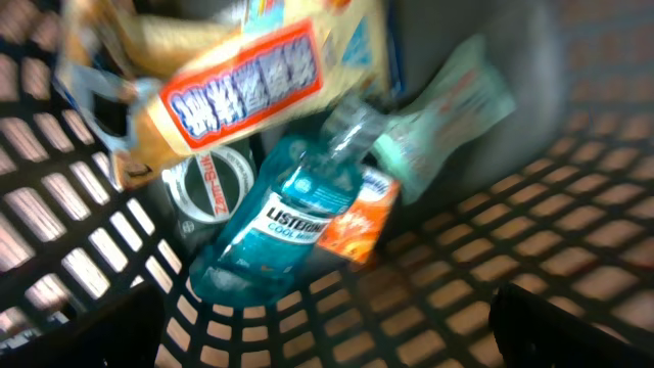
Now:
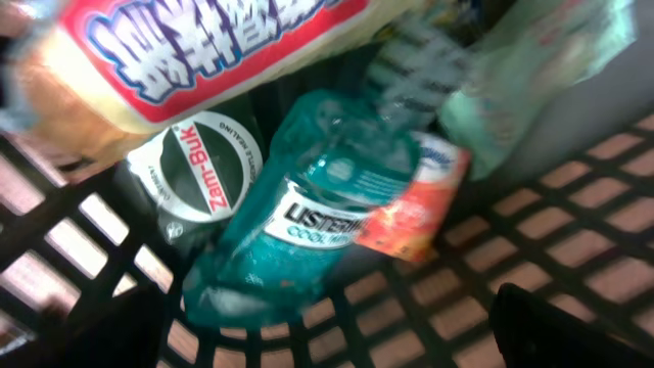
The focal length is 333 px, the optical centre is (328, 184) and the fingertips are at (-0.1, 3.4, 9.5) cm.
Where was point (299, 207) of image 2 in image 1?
[276, 210]
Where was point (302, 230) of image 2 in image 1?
[278, 226]
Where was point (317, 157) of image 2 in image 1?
[289, 176]
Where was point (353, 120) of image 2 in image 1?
[313, 153]
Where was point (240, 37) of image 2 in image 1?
[247, 103]
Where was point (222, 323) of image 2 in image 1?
[216, 299]
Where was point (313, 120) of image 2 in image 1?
[288, 152]
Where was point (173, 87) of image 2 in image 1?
[207, 129]
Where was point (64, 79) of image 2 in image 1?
[155, 123]
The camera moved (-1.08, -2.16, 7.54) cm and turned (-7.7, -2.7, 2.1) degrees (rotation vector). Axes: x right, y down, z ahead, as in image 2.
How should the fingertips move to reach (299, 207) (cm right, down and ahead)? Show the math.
Same point in image 1: (276, 210)
Lens distortion: small
Corrected for the turn = (276, 210) rotated by (7.7, 2.7, -2.1) degrees = (292, 167)
Shift in y = 167 - 207 = -40 px
Pixels from centre = 167 - 184 = -17 px
Depth = (focal length * move down - pixels from centre * move ahead) / shift = (333 * (-2.16) - (-17) * 7.54) / (-40) = (-719.28 - (-128.18)) / (-40) = -591.1 / (-40) = 14.8 cm
Right of the camera = (x - centre x) * depth / focal length = (299 - 328) * 14.8 / 333 = -1.3 cm
Down from the camera = (y - centre y) * depth / focal length = (207 - 184) * 14.8 / 333 = 1.0 cm
From the fingertips = (right, down, depth) - fingertips = (-1.3, 1.0, 14.8) - (-0.1, 3.4, 9.5) = (-1.2, -2.4, 5.3) cm
Would closing now pinch that exact spot? no
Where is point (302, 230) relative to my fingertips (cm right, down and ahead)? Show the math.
Same point in image 1: (278, 226)
Lens distortion: small
Corrected for the turn = (278, 226) rotated by (7.7, 2.7, -2.1) degrees = (295, 182)
Shift in y = 182 - 230 = -48 px
Pixels from centre = 182 - 184 = -2 px
Depth = (focal length * move down - pixels from centre * move ahead) / shift = (333 * (-2.16) - (-2) * 7.54) / (-48) = (-719.28 - (-15.08)) / (-48) = -704.2 / (-48) = 14.7 cm
Right of the camera = (x - centre x) * depth / focal length = (302 - 328) * 14.7 / 333 = -1.1 cm
Down from the camera = (y - centre y) * depth / focal length = (230 - 184) * 14.7 / 333 = 2.0 cm
From the fingertips = (right, down, depth) - fingertips = (-1.1, 2.0, 14.7) - (-0.1, 3.4, 9.5) = (-1.0, -1.4, 5.2) cm
Would closing now pinch that exact spot? no
